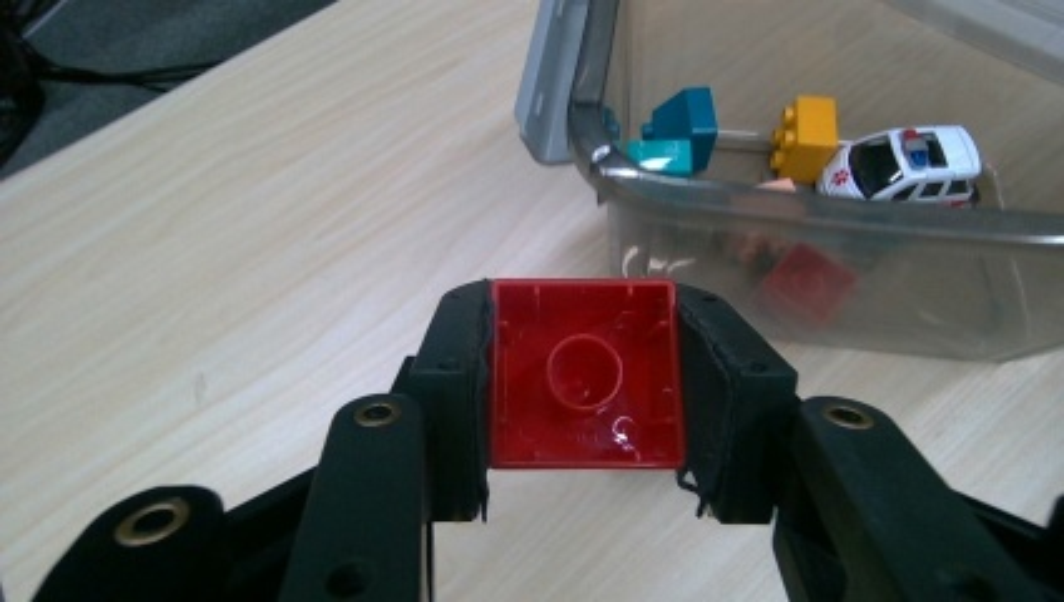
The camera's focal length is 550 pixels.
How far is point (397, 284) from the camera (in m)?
0.295
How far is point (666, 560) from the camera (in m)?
0.229
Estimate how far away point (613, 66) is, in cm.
20.2
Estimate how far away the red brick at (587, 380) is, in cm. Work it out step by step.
Real span ≈ 3.2 cm
Opposite edges: (587, 279), (587, 467)
Span in pixels = 467 - 279 = 188 px
Distance = focal length × real span / span in pixels = 550 × 3.2 / 188 = 9.4 cm
